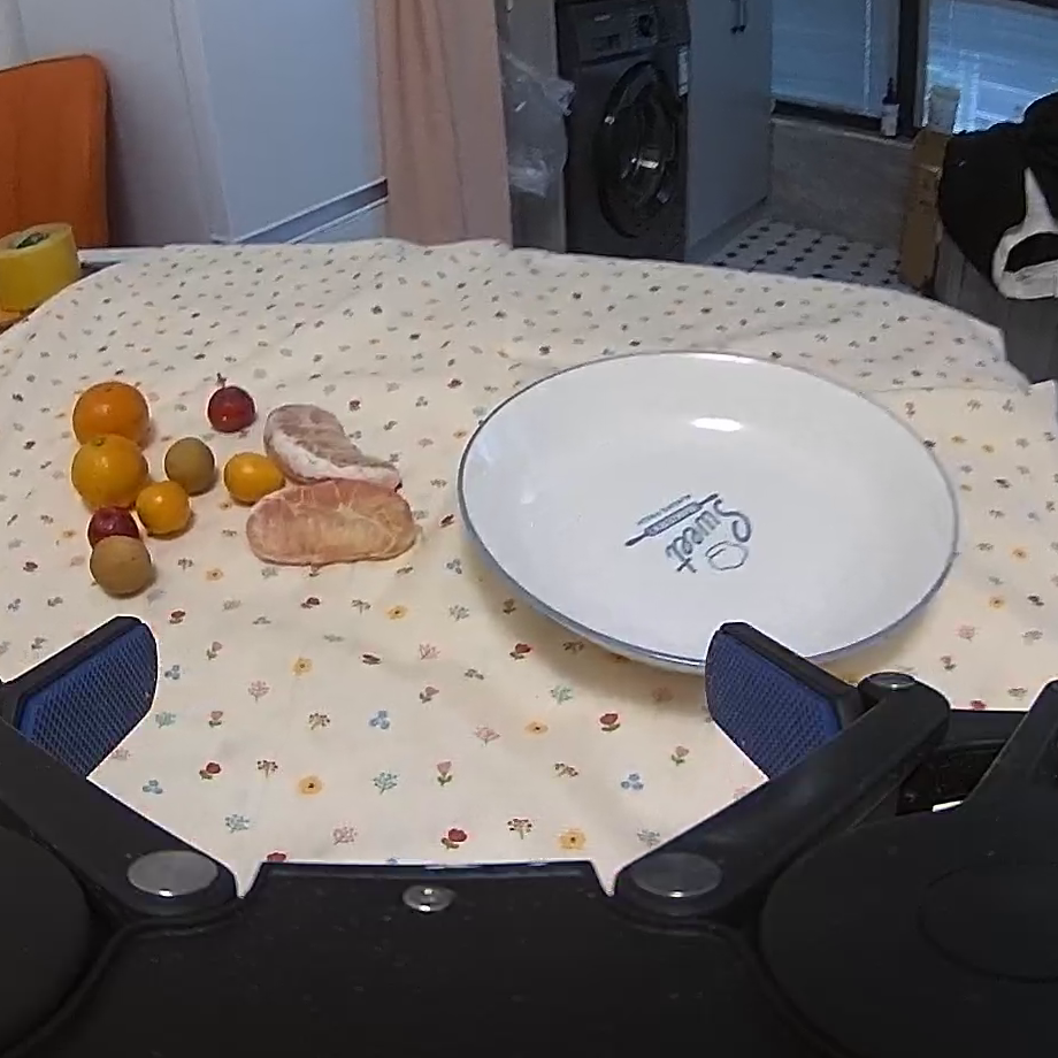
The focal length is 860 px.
<question>An arrow drawn on the photo from the peeled pomelo segment at (309, 521) to the yellow tape roll at (35, 261) points which way horizontally, right or left? Return JSON.</question>
<answer>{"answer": "left"}</answer>
<question>Sweeping across the picture rightward, which of the yellow tape roll at (35, 261) or the peeled pomelo segment at (309, 521) gets touched first? Return JSON.</question>
<answer>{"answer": "the yellow tape roll"}</answer>
<question>Working up from the photo's lower edge, would the peeled pomelo segment at (309, 521) be met sooner than the yellow tape roll at (35, 261)? Return JSON.</question>
<answer>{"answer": "yes"}</answer>
<question>If a scanner read this picture from top to bottom, which of the peeled pomelo segment at (309, 521) or the yellow tape roll at (35, 261) would get scanned last? Return JSON.</question>
<answer>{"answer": "the peeled pomelo segment"}</answer>
<question>Is it true that the peeled pomelo segment at (309, 521) is closer to the camera than the yellow tape roll at (35, 261)? Return JSON.</question>
<answer>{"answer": "yes"}</answer>
<question>Pulled directly away from the camera, would the yellow tape roll at (35, 261) lead the way ahead of the peeled pomelo segment at (309, 521)? Return JSON.</question>
<answer>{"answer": "yes"}</answer>
